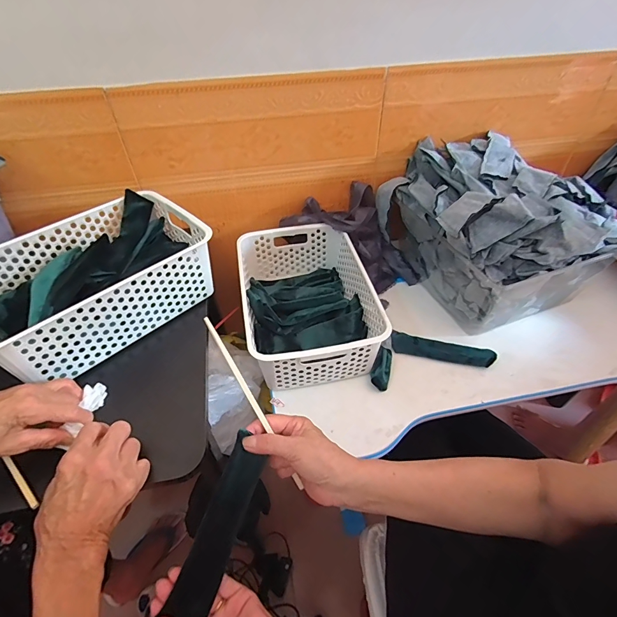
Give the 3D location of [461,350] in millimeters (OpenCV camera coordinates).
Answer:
(270, 75, 631)

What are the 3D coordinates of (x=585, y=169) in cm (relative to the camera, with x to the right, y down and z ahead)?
(73.2, -36.7, 94.4)

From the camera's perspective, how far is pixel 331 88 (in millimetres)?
617

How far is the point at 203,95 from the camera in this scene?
58.4 cm

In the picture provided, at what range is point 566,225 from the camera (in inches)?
22.40

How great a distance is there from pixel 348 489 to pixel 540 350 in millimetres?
490

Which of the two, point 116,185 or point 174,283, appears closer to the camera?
point 174,283

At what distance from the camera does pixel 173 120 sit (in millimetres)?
601

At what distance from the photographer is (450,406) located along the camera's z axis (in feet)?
1.875

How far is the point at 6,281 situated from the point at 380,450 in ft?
1.956

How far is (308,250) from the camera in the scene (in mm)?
737

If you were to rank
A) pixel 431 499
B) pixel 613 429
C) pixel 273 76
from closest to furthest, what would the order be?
pixel 431 499 → pixel 273 76 → pixel 613 429

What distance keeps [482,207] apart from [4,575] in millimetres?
850

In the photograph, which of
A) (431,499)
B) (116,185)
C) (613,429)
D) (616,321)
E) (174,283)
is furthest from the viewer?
(613,429)

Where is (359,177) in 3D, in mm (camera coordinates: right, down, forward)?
(108, -275, 750)

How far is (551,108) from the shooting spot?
30.97 inches

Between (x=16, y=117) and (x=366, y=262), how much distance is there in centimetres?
63.8

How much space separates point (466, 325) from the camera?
682mm

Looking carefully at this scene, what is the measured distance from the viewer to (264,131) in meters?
0.644

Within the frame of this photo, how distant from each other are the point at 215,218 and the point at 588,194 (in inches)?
27.54

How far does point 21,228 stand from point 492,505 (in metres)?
0.845

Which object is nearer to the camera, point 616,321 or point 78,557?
point 78,557

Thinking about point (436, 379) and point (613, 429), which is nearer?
point (436, 379)
